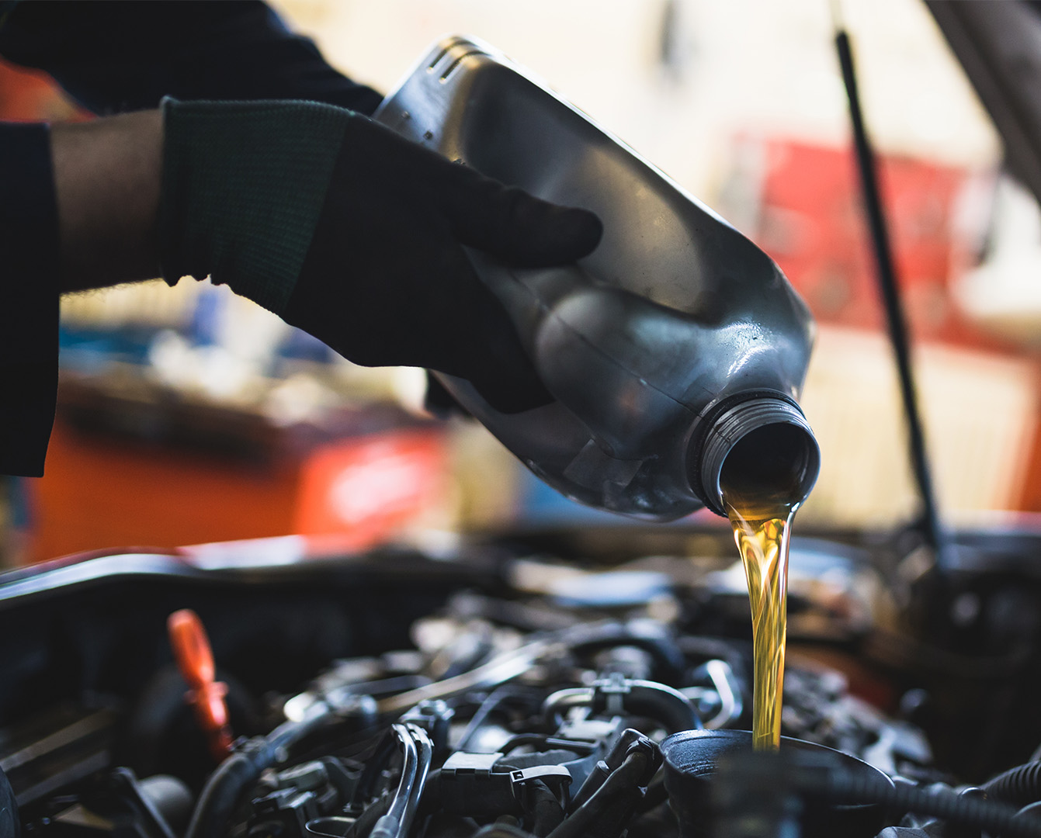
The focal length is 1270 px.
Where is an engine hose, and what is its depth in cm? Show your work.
Pixel: (629, 701)
Edges: (546, 698), (696, 711)
Size in the image = √((696 - 546)² + (711 - 698)²) = 151 px
Real size ≈ 7.5 cm
Distance = focal length · real size / size in the image = 1270 · 7.5 / 151 = 63.1 cm
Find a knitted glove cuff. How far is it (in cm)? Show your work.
Pixel: (244, 192)
Edges: (213, 281), (276, 102)
Size in the image = √((276 - 213)² + (281 - 102)²) = 190 px
Real size ≈ 8.1 cm
Distance = focal length · real size / size in the image = 1270 · 8.1 / 190 = 54.1 cm
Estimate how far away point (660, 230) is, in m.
0.569
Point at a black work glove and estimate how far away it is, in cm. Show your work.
Pixel: (359, 237)
Edges: (165, 156), (549, 396)
Size in the image = √((549 - 165)² + (396 - 156)²) = 453 px
Real size ≈ 19.5 cm
Distance = focal length · real size / size in the image = 1270 · 19.5 / 453 = 54.7 cm
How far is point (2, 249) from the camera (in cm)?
53.1
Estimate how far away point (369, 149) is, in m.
0.539
